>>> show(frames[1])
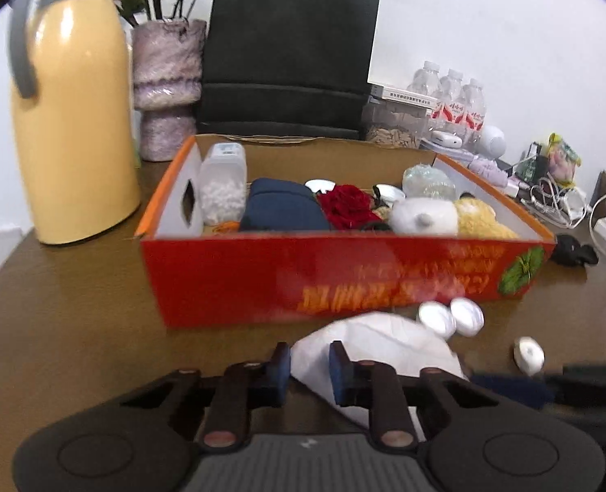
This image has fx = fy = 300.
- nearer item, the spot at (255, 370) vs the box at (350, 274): the spot at (255, 370)
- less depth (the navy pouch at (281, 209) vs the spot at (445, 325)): the spot at (445, 325)
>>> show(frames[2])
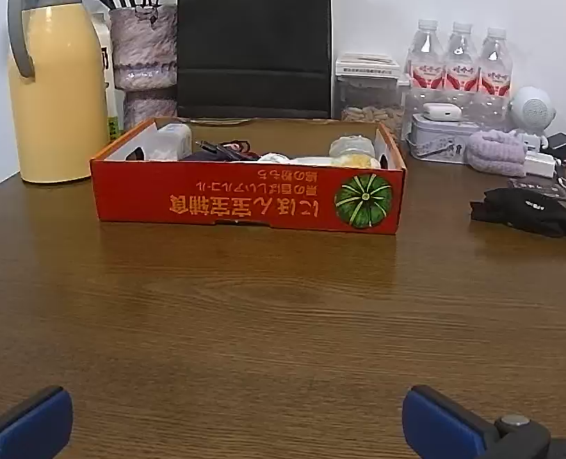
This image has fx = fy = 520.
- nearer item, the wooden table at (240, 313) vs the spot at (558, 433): the spot at (558, 433)
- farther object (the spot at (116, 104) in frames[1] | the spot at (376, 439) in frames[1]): the spot at (116, 104) in frames[1]
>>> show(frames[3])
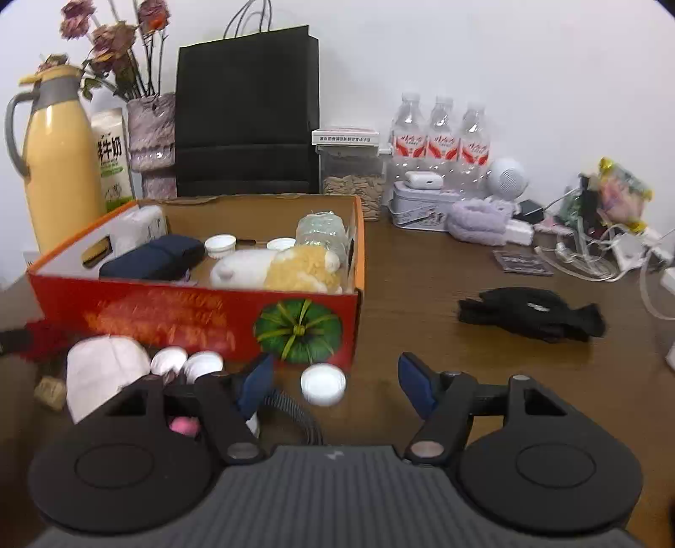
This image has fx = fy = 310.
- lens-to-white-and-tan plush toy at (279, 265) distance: 24.9 cm
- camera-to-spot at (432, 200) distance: 46.0 cm
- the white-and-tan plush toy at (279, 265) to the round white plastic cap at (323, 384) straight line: 10.2 cm
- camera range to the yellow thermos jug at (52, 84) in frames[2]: 61.7 cm
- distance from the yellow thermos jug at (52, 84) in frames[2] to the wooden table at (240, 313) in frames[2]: 43.6 cm
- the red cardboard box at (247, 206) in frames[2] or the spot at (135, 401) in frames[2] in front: the spot at (135, 401) in frames[2]
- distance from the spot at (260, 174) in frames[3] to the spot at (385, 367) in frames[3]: 39.0 cm
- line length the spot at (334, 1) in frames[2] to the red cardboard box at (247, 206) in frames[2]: 50.8 cm
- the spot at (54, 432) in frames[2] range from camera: 10.4 cm
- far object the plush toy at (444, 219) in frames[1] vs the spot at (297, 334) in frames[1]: the plush toy at (444, 219) in frames[1]
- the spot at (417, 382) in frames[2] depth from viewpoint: 31.9 cm
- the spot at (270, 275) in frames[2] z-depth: 44.5 cm
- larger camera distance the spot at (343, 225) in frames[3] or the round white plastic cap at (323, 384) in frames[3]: the spot at (343, 225) in frames[3]
